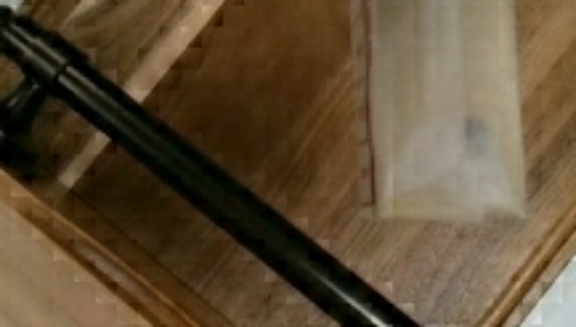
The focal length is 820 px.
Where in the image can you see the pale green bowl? I can't tell, because I don't see any pale green bowl.
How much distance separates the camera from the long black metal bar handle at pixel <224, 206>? Estimated at 364 mm.
